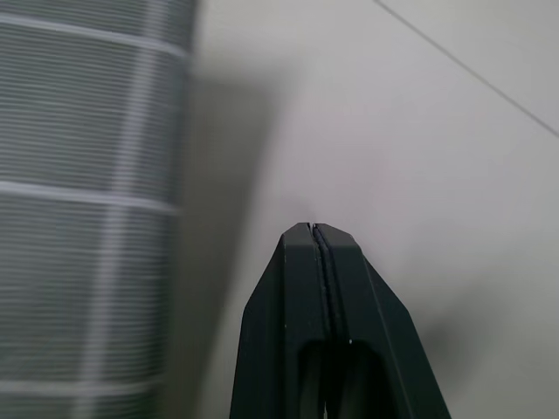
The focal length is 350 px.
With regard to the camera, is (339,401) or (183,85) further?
(183,85)

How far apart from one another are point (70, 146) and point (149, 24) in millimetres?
38

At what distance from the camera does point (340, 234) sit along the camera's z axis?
0.08 m

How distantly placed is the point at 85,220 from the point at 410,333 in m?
0.07

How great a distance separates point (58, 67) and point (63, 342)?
58mm

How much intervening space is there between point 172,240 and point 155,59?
46mm

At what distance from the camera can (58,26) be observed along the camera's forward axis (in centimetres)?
8.1

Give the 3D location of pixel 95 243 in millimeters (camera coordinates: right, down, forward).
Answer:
(-36, 7, 69)

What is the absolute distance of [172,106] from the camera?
0.269 feet

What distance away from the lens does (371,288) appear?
0.213 feet

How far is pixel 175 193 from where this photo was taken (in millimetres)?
81

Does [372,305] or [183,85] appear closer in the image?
[372,305]

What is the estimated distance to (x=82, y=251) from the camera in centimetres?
6.8

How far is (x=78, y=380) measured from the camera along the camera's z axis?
63 mm

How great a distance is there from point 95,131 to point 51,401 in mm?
54

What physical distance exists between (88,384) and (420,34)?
0.17 metres

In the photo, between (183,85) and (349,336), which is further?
(183,85)

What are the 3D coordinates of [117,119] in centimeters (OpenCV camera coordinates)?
(-3.5, -2.0, 7.5)

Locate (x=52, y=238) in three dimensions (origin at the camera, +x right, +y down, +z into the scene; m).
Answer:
(-0.044, 0.006, 0.068)

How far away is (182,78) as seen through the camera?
88mm

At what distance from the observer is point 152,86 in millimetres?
82
